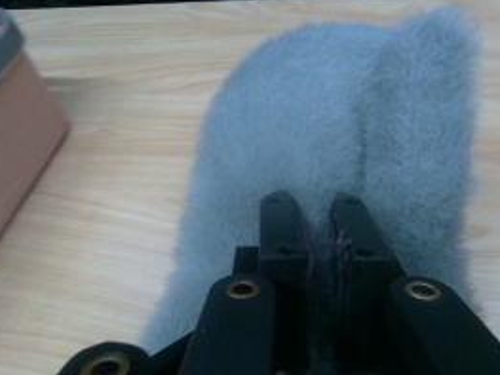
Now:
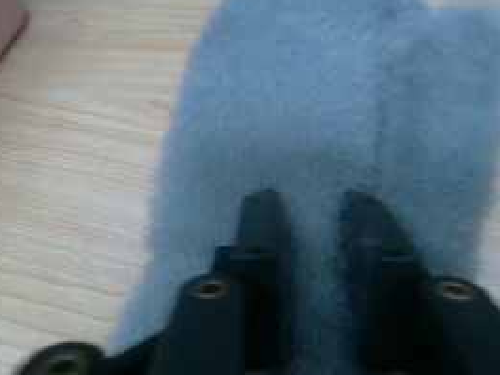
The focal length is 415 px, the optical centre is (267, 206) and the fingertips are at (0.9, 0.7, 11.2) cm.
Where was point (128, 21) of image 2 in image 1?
[147, 130]
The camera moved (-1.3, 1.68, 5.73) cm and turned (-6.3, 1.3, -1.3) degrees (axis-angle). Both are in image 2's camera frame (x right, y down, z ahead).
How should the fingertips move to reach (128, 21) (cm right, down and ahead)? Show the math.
Match in image 1: (147, 130)
Lens distortion: small
Without the rotation = (147, 130) rotated by (6.3, -1.3, 1.3) degrees = (136, 78)
Parallax in y = 78 − 21 = 57 px
Pixels from centre = 78 − 206 = -128 px
Depth = (focal length × move down − pixels from centre × move ahead) / parallax = (415 × 1.68 − (-128) × 5.73) / 57 = (697.2 − (-733.44)) / 57 = 1430.64 / 57 = 25.1 cm
Right of the camera = (x − centre x) × depth / focal length = (128 − 267) × 25.1 / 415 = -8.4 cm
Down from the camera = (y − centre y) × depth / focal length = (21 − 206) × 25.1 / 415 = -11.2 cm
Offset = (right, down, depth) − fingertips = (-8.4, -11.2, 25.1) − (0.9, 0.7, 11.2) = (-9.3, -11.9, 13.9) cm
Would closing now pinch that exact spot? no
